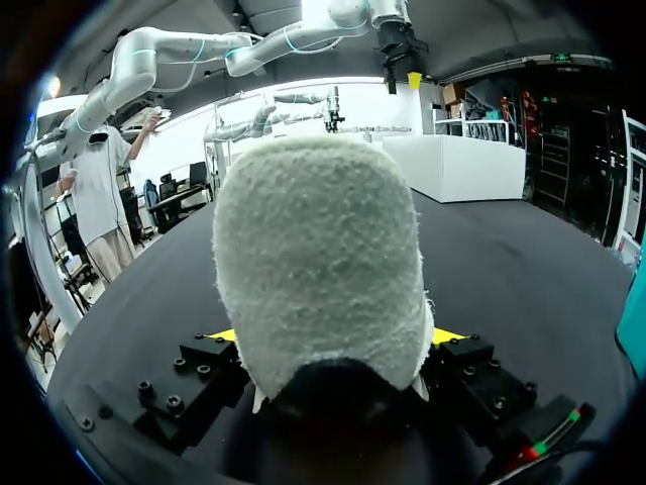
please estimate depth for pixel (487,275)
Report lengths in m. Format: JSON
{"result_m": 0.177}
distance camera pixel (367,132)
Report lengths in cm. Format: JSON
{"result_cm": 346.7}
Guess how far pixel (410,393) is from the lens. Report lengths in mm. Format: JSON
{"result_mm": 61}
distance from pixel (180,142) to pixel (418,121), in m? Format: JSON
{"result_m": 5.602}
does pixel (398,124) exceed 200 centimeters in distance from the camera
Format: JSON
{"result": true}
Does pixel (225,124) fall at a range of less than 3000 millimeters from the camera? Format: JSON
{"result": true}
